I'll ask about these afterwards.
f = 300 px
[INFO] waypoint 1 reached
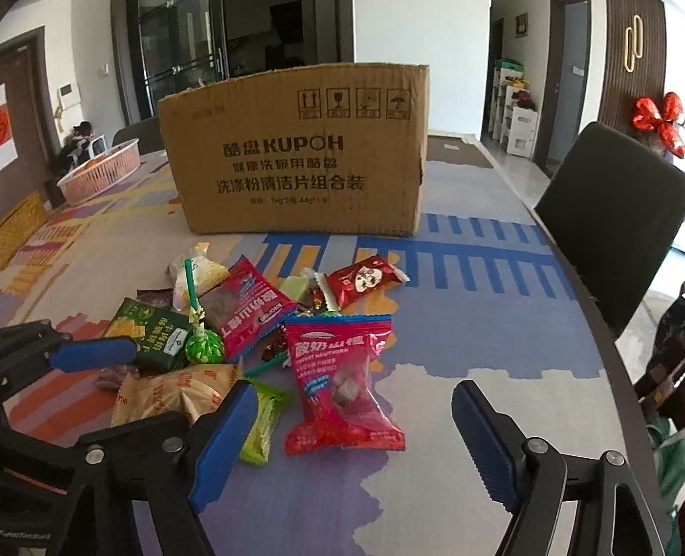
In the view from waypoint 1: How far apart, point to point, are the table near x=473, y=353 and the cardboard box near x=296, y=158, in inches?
7.7 in

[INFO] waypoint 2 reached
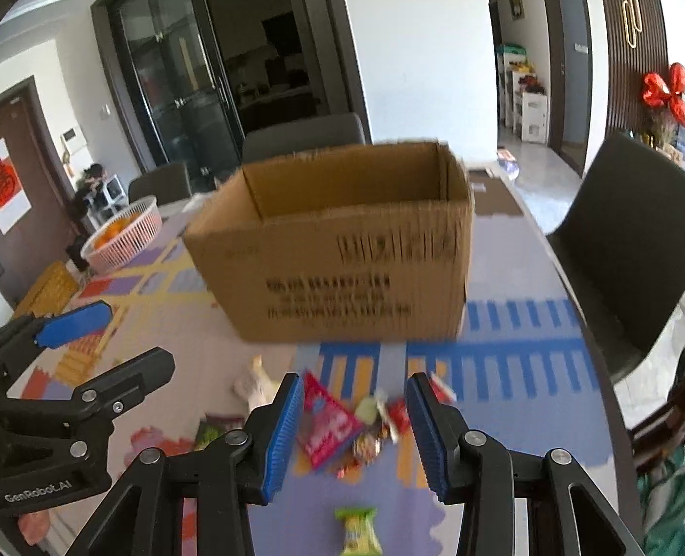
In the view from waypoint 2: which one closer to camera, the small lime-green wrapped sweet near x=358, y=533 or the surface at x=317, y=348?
the small lime-green wrapped sweet near x=358, y=533

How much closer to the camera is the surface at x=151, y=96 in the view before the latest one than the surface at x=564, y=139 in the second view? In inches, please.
39.8 in

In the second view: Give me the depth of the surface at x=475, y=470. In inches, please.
2.4 in

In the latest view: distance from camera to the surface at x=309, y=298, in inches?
10.1 in

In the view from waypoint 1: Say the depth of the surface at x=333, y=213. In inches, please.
10.2 in

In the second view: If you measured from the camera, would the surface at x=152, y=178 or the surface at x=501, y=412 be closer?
the surface at x=501, y=412

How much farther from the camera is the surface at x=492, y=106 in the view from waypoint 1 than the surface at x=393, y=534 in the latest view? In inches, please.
121.1 in

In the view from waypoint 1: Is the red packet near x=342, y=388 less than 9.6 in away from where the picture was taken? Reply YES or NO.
YES

